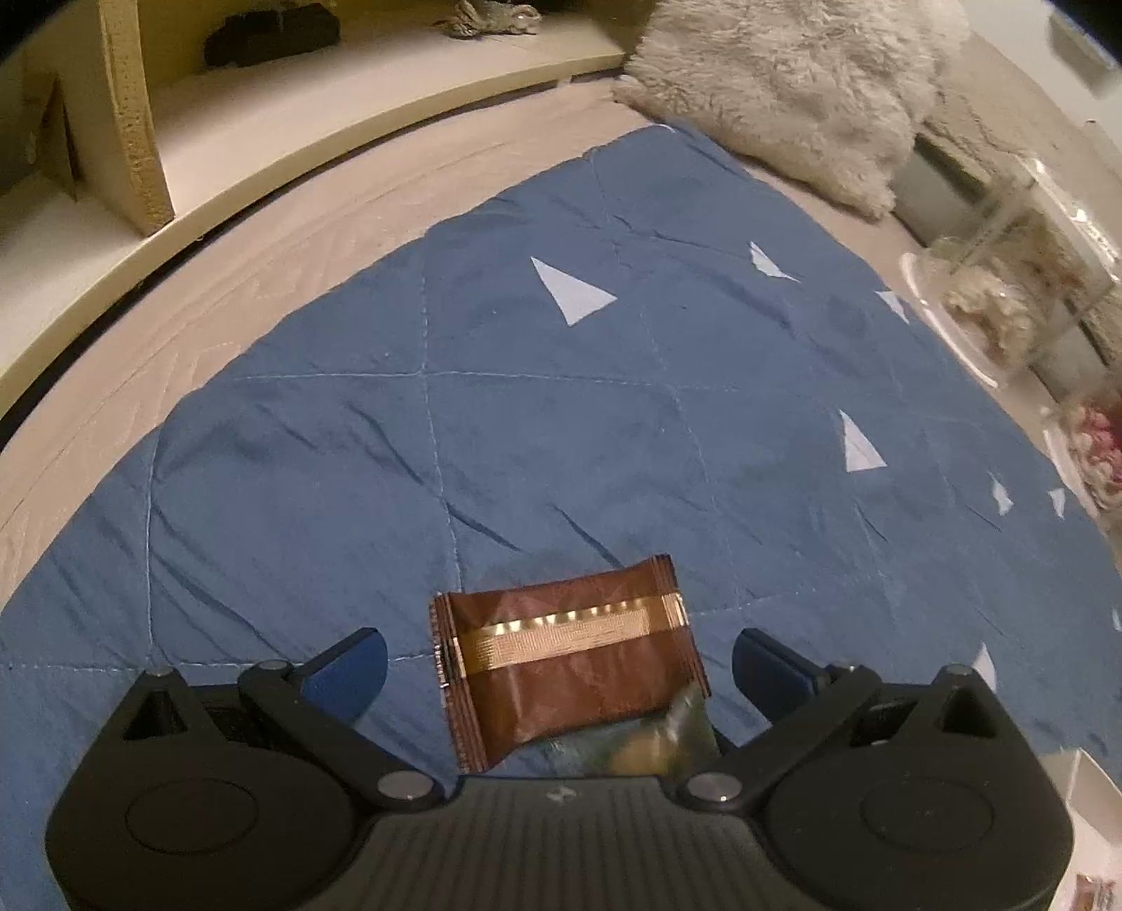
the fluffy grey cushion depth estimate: 33 cm
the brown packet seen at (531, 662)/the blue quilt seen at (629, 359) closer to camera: The brown packet
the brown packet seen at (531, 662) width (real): 5 cm
